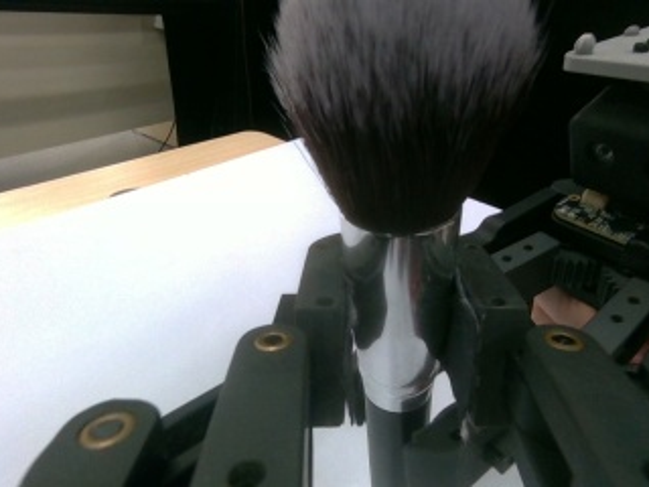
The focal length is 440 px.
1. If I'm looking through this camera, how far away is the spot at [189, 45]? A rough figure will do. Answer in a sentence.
I'd say 4 feet.
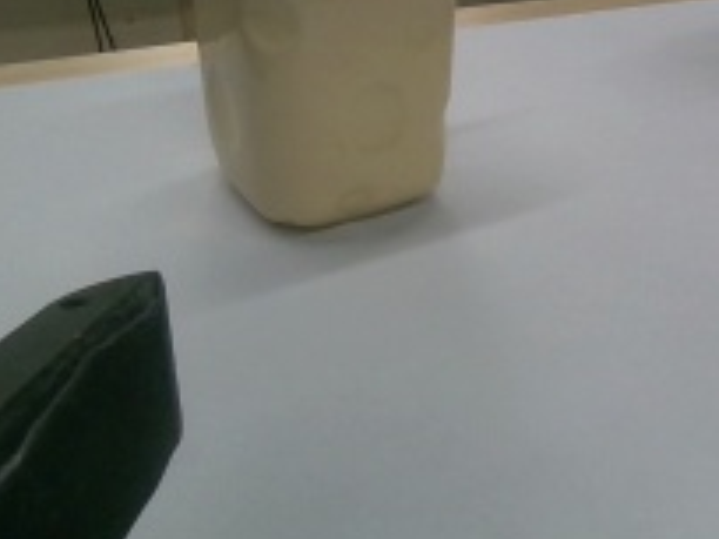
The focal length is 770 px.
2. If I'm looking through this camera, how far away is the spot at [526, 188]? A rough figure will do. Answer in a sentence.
I'd say 1 foot.
